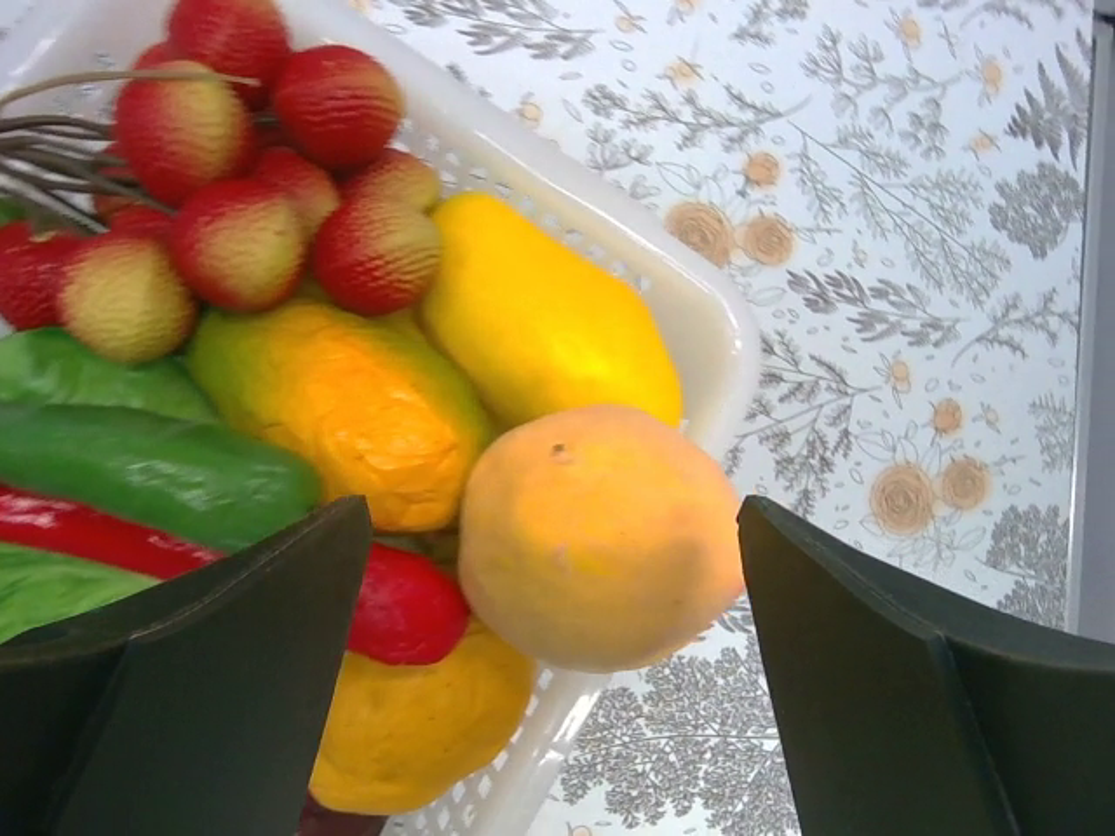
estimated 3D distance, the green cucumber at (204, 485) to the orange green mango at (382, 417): 48 mm.
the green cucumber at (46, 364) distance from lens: 199 mm.
